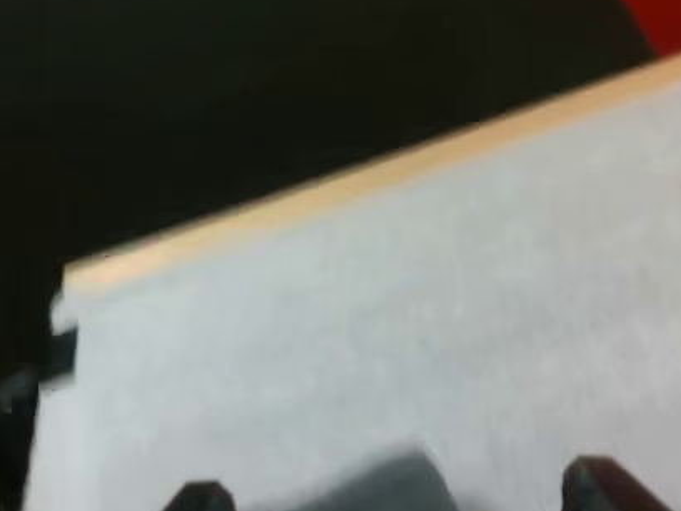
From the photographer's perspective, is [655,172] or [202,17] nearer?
[655,172]

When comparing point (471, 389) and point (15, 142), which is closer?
point (471, 389)

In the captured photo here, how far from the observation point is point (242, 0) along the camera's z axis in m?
1.045

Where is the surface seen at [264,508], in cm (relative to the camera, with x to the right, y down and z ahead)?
(-4.5, 15.1, 60.4)

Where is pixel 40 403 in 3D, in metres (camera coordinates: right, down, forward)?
(-0.243, 0.120, 0.822)

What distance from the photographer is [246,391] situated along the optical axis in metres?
0.710

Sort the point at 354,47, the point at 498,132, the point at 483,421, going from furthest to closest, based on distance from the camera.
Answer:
the point at 354,47, the point at 498,132, the point at 483,421

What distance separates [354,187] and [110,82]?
358mm

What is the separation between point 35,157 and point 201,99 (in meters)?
0.201

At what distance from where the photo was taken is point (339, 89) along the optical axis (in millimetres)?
1086

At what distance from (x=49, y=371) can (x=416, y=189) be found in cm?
35.0

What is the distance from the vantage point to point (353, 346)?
2.282ft

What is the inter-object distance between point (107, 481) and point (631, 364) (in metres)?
0.360

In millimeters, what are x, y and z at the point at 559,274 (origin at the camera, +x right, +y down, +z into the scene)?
(142, 12, 657)

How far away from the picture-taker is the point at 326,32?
1.057 meters

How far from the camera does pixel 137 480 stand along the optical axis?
0.682 m

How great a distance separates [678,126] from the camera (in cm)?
73.1

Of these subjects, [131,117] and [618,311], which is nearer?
[618,311]

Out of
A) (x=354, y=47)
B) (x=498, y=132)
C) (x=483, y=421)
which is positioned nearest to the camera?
(x=483, y=421)

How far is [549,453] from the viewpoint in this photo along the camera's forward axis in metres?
0.536

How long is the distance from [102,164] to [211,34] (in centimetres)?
19.8

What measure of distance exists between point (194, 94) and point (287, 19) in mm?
131

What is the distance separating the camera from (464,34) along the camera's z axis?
1046 millimetres
